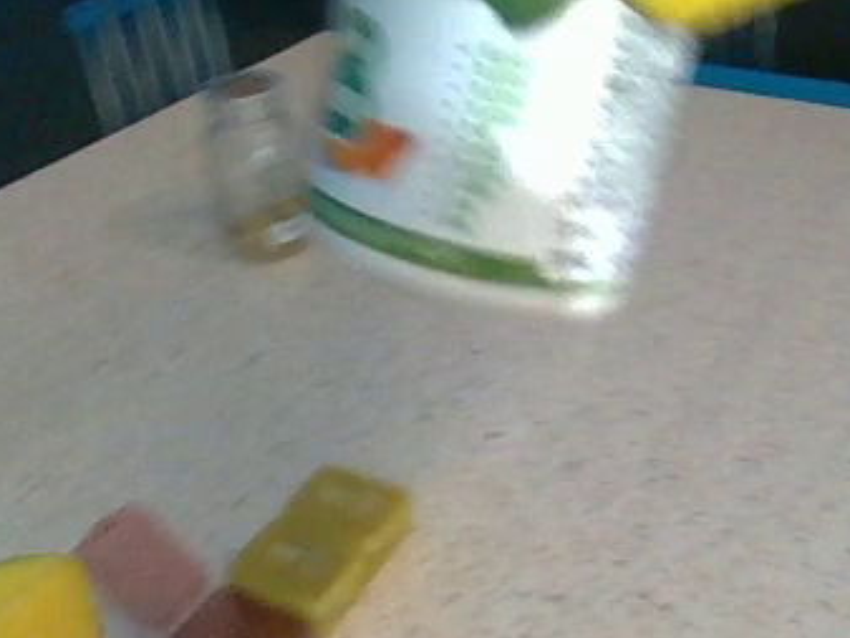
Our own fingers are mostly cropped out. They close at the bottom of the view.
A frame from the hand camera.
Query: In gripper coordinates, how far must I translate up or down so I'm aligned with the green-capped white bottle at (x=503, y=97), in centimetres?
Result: up 3.6 cm
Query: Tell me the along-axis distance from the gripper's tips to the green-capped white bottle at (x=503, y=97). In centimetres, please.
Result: 4.9 cm
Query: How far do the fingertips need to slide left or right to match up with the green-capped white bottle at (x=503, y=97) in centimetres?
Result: left 0.3 cm
